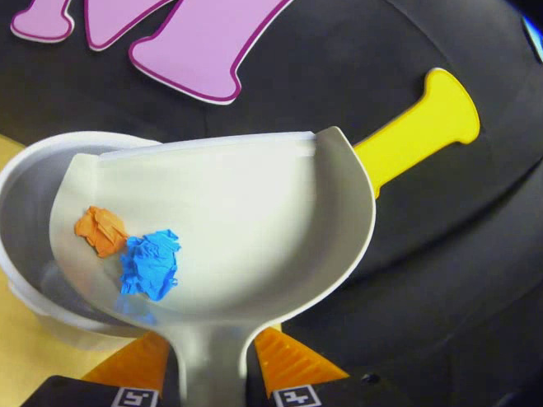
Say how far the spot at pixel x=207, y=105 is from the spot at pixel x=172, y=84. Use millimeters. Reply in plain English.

Going straight from the spot at pixel x=207, y=105 to the spot at pixel x=172, y=84 covers 49 millimeters.

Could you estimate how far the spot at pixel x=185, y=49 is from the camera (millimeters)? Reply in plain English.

The camera is separated from the spot at pixel x=185, y=49 by 220 millimeters.

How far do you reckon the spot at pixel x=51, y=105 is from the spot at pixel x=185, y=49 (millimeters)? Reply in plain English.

The distance of the spot at pixel x=51, y=105 from the spot at pixel x=185, y=49 is about 200 millimeters.

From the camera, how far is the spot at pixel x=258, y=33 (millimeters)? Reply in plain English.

Relative to the camera, the spot at pixel x=258, y=33 sits at a depth of 216 millimeters.

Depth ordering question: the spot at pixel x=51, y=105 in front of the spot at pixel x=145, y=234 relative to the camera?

no

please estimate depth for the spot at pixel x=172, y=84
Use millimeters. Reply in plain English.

The camera depth at the spot at pixel x=172, y=84 is 251 millimeters.

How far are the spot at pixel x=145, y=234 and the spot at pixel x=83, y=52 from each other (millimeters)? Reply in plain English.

Between the spot at pixel x=145, y=234 and the spot at pixel x=83, y=52, the distance is 254 millimeters.

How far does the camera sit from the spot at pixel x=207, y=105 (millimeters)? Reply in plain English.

Measured from the camera, the spot at pixel x=207, y=105 is 277 millimeters away.

